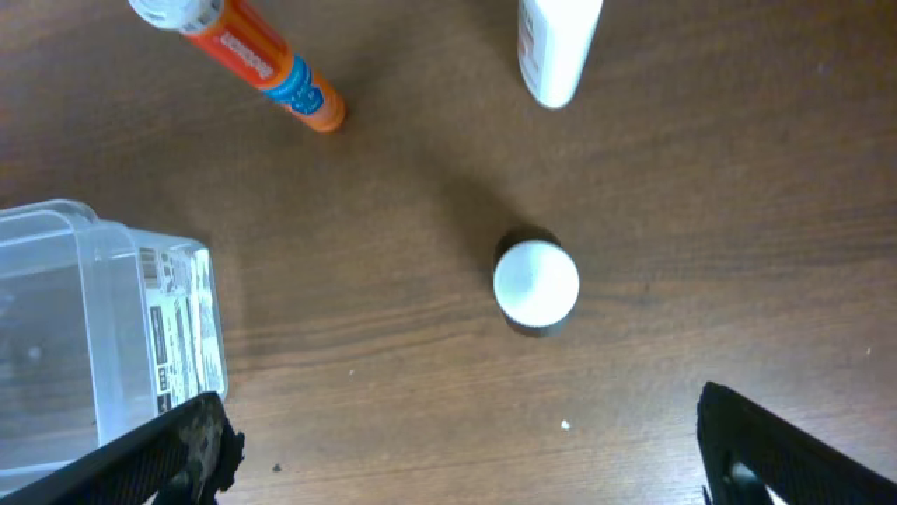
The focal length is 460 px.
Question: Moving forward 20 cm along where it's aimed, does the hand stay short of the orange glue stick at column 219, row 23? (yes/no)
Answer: no

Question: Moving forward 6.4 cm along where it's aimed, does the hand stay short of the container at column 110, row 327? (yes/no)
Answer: yes

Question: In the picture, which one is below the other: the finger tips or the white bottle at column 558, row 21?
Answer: the finger tips

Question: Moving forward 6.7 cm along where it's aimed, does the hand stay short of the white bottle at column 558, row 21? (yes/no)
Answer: yes

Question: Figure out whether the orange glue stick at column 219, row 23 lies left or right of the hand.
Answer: left

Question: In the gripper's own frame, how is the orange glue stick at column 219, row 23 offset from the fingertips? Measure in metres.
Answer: 0.087 m left, 0.079 m up, 0.120 m forward

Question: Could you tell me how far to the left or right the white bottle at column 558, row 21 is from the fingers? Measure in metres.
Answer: 0.045 m right

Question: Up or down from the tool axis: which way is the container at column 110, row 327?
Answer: down

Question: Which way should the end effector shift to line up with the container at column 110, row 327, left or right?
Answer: left

